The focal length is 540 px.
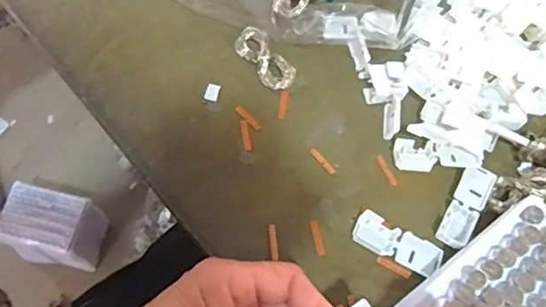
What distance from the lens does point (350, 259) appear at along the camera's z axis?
349 millimetres

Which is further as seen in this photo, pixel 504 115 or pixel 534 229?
pixel 504 115

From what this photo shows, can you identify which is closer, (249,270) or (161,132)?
(249,270)

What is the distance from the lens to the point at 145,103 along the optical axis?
0.371 m

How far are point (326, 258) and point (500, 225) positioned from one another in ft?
0.360

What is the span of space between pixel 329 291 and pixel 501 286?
9.8cm

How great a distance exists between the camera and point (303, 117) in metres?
0.380

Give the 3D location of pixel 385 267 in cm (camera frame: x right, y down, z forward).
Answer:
(7.0, 6.9, 35.0)

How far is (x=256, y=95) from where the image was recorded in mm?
381

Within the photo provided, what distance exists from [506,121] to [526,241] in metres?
0.092

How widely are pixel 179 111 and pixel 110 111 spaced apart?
0.149ft

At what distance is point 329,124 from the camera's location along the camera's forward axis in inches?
15.01

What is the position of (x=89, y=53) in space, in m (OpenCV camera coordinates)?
(-0.131, -0.073, 0.380)

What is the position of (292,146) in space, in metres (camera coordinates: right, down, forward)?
(0.013, -0.006, 0.371)

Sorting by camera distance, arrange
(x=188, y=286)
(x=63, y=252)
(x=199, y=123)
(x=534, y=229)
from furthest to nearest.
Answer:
(x=63, y=252), (x=199, y=123), (x=534, y=229), (x=188, y=286)

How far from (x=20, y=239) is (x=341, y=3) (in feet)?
2.215

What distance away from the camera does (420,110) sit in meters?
0.383

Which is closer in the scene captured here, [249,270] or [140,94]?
[249,270]

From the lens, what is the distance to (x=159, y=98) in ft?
1.226

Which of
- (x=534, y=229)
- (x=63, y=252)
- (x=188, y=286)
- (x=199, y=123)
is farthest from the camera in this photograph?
(x=63, y=252)

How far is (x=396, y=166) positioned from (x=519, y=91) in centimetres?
10.5

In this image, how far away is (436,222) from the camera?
1.182 ft

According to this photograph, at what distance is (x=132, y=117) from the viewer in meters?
0.365
